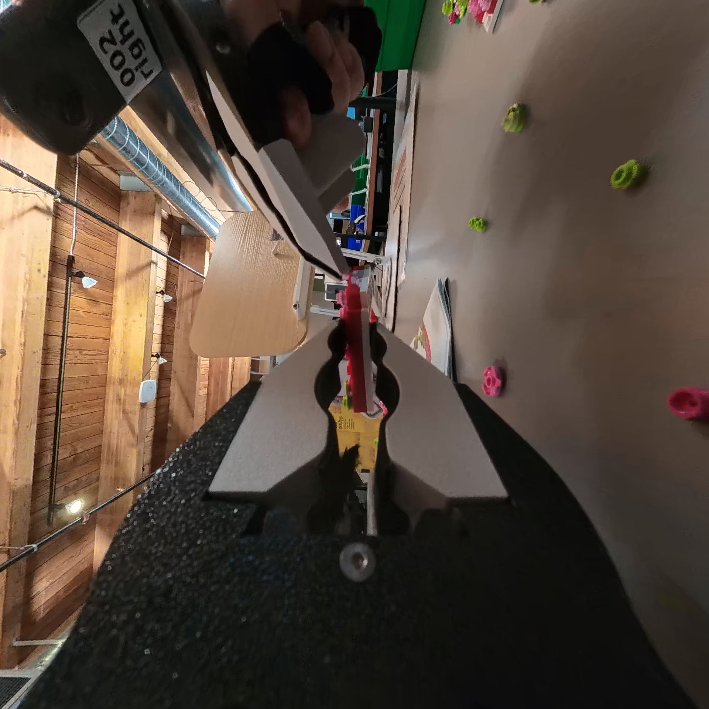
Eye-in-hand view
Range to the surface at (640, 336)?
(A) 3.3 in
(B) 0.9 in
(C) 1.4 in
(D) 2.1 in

(A)

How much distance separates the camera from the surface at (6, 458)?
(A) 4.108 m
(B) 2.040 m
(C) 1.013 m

(B)

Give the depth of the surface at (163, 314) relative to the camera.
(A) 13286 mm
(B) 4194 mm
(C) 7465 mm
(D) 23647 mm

(B)

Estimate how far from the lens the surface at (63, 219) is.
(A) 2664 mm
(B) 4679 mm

(A)

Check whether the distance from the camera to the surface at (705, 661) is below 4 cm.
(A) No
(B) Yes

(A)

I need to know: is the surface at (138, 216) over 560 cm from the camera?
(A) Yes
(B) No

(B)

